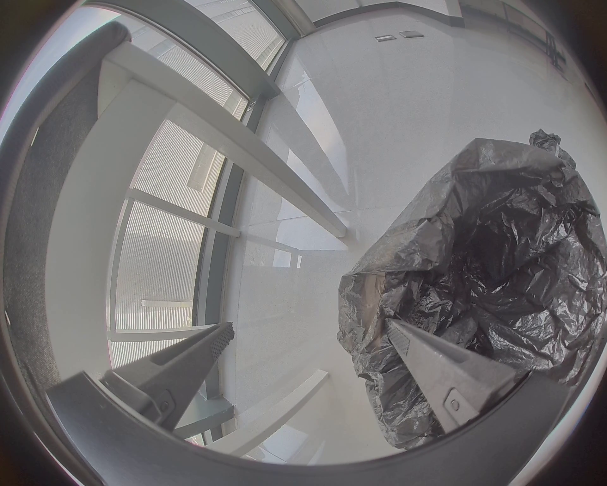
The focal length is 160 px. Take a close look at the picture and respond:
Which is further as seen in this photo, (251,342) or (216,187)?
(216,187)

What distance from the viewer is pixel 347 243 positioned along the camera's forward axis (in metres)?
0.36

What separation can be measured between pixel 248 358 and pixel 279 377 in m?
0.12

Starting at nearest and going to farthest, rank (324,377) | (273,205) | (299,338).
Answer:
1. (324,377)
2. (299,338)
3. (273,205)

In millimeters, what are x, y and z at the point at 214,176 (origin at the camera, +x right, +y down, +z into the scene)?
(-370, -282, 606)

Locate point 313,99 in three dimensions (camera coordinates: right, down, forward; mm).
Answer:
(43, -607, 552)

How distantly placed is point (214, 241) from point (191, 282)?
0.17 meters

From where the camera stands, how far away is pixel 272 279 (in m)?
0.44

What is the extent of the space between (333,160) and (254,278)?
1.345 feet

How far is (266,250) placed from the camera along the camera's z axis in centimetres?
47.0

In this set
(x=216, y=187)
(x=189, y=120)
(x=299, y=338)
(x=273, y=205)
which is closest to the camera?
(x=189, y=120)

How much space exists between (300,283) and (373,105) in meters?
0.59

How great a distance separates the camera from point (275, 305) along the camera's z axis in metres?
0.41

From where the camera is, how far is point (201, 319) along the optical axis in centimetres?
45.5

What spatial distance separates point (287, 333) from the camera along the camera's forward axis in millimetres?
376

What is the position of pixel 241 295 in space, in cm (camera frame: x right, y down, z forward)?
(-19.2, 16.1, 48.0)

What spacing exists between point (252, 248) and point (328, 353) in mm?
365

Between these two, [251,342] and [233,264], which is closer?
[251,342]

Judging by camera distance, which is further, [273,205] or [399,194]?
[273,205]

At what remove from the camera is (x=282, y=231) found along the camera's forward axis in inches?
18.08

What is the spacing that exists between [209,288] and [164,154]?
0.50 metres

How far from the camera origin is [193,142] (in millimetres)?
512

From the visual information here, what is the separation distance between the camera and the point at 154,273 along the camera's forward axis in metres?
0.39
